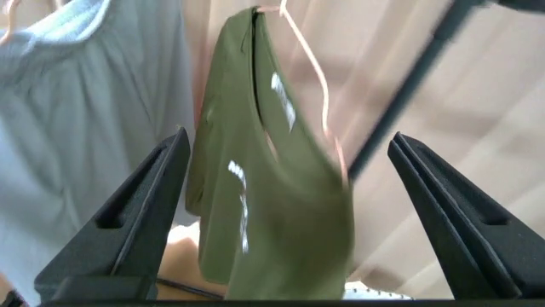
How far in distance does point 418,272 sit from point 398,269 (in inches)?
2.73

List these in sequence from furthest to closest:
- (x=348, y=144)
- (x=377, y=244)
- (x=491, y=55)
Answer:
(x=377, y=244), (x=348, y=144), (x=491, y=55)

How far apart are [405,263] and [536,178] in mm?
489

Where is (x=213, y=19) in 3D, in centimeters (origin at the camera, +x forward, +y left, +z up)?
(51.5, 10.8, 25.5)

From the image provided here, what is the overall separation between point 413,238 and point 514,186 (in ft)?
1.040

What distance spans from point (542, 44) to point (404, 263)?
76.2cm

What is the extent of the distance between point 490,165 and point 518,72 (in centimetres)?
24.0

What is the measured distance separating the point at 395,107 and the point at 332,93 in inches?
10.92

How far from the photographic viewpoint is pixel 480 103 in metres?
0.550

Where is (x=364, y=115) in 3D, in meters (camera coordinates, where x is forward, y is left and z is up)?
(0.609, -0.208, 0.087)

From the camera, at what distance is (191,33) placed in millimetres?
543

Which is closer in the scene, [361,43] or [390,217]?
[361,43]

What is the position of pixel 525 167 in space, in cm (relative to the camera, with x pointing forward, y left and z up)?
(62.1, -58.4, -2.9)

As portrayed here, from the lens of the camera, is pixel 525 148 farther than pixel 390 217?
No

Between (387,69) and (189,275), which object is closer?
(387,69)

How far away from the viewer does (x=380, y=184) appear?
0.747 metres

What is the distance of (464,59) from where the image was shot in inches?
19.55

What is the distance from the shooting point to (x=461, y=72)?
1.685ft

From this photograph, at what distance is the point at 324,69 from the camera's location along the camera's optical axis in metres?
0.550

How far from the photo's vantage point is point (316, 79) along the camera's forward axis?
57.0 cm

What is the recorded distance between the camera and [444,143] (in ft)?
2.063

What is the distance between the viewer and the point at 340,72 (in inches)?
21.55

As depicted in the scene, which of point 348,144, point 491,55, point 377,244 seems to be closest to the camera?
point 491,55
